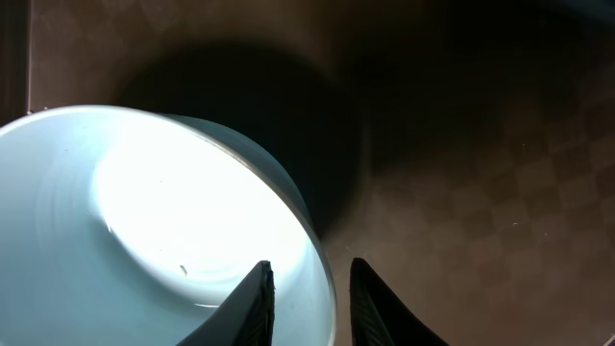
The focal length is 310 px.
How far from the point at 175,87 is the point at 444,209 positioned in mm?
116

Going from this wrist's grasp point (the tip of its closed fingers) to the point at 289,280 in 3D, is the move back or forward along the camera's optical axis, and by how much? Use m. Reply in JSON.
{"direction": "forward", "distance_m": 0.038}

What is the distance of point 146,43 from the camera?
11.3 centimetres

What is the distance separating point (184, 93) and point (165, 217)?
0.05m

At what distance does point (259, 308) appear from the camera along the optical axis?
7.6 centimetres

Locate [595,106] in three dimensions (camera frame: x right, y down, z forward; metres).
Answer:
(0.101, -0.023, 0.108)

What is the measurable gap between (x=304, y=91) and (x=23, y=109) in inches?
4.45

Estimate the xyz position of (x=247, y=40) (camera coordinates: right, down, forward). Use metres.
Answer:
(-0.020, -0.046, 0.110)

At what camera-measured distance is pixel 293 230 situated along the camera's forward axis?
128mm

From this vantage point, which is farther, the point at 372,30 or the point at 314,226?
the point at 314,226

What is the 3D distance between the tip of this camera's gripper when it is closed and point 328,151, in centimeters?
5.1

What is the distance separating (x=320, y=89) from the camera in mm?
114

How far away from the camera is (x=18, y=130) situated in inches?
3.07

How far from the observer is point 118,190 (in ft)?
0.42

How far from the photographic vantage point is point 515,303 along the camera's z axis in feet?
0.45

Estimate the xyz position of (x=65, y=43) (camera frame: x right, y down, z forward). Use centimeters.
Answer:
(-8.9, -4.8, 11.5)

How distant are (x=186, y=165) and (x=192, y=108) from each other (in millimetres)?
23

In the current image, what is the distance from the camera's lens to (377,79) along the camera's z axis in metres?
0.11

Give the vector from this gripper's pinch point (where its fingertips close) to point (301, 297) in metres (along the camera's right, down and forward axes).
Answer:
(-0.001, 0.014, 0.027)

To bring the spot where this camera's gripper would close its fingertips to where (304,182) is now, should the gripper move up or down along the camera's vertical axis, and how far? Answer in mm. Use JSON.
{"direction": "up", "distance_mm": 31}

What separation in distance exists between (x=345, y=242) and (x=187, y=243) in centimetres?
6.9

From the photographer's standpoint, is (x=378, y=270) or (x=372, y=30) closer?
(x=372, y=30)

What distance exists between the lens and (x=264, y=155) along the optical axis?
0.12 metres

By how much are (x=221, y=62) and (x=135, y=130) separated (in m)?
0.04
